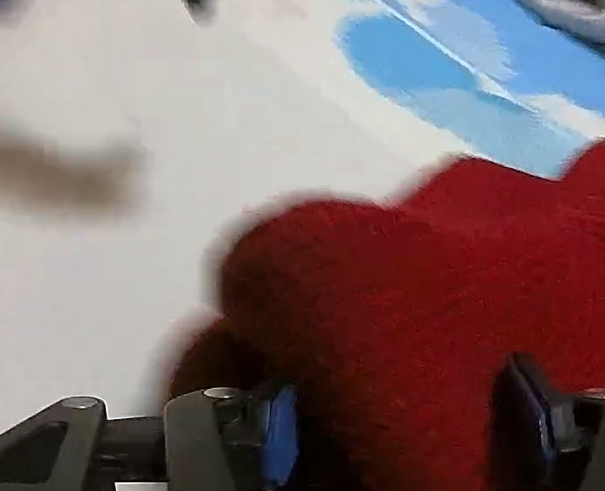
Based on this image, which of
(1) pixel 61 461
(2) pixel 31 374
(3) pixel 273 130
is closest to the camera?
(1) pixel 61 461

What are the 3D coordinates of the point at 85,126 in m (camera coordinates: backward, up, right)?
(-0.308, 0.057, -0.109)

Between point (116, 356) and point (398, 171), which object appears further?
point (398, 171)

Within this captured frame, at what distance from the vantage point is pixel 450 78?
0.513 meters

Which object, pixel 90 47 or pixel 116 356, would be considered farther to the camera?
pixel 90 47

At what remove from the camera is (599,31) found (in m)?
0.798

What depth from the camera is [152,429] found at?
9.3 centimetres

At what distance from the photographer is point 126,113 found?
1.078 feet

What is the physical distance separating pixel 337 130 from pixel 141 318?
0.196 meters

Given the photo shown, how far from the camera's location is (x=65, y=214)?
0.262 meters

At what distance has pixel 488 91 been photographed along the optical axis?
1.723ft

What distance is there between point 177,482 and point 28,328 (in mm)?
161

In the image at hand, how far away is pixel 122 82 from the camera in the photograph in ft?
1.143

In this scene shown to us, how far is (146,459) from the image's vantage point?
88 millimetres

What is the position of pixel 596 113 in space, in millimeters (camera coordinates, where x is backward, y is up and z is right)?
(-589, 130, 289)

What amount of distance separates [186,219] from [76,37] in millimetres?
167

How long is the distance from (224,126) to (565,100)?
385mm

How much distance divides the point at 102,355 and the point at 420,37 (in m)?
0.454

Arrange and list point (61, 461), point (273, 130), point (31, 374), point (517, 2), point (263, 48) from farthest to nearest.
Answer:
point (517, 2), point (263, 48), point (273, 130), point (31, 374), point (61, 461)

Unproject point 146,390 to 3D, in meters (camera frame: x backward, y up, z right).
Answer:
(-0.214, -0.049, -0.054)

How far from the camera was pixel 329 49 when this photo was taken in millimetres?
477

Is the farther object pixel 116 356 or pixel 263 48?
pixel 263 48

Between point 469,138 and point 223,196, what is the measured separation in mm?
211
